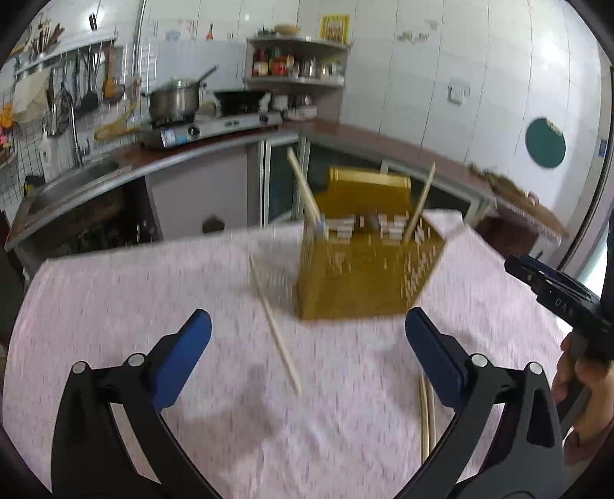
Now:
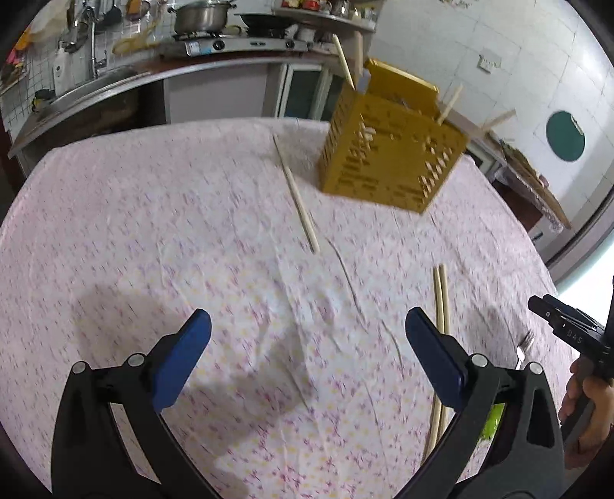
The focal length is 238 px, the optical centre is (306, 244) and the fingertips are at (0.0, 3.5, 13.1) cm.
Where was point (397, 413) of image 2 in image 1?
out of view
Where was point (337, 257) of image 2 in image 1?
[320, 394]
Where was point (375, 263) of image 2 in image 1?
[357, 390]
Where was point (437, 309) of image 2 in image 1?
[422, 418]
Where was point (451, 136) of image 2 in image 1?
[426, 245]
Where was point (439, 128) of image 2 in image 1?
[411, 244]
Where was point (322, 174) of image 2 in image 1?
[301, 301]
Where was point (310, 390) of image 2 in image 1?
out of view
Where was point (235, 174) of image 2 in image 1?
[217, 316]
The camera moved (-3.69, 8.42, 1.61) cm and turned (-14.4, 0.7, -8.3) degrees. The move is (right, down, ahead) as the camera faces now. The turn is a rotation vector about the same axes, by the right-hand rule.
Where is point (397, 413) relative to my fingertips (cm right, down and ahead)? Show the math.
Same point in image 1: out of view, so can't triangulate
Estimated depth ≈ 14.4 cm
Right of the camera ≈ 7.2 cm
Down from the camera ≈ 13.4 cm
Offset = (right, down, depth) - fingertips = (7.2, 13.4, 14.4) - (0.0, 3.5, 13.1) = (7.2, 9.9, 1.3) cm
Between the fingers? no
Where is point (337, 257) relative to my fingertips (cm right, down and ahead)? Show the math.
Same point in image 1: (320, 394)
Lens distortion: too large to triangulate
Estimated depth ≈ 22.6 cm
Right of the camera = (x - centre x) * depth / focal length = (337 - 306) * 22.6 / 238 = 2.9 cm
Down from the camera = (y - centre y) * depth / focal length = (257 - 244) * 22.6 / 238 = 1.2 cm
Offset = (right, down, depth) - fingertips = (2.9, 1.2, 22.6) - (0.0, 3.5, 13.1) = (2.9, -2.3, 9.5) cm
Between the fingers? no
